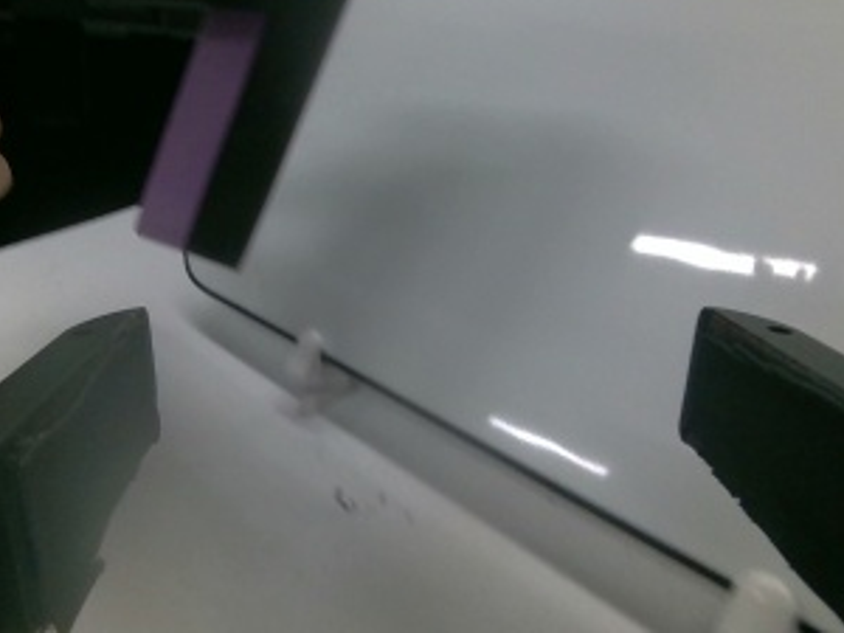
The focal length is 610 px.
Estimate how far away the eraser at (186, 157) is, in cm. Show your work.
True size ≈ 5.7 cm
Edges: (157, 241), (238, 13)
Size in pixels = √((238 − 157)² + (241 − 13)²) = 242 px
Depth = focal length × true size / size in pixels = 610 × 5.7 / 242 = 14.4 cm
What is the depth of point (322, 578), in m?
0.191
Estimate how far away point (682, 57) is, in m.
0.190
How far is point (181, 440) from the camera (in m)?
0.253
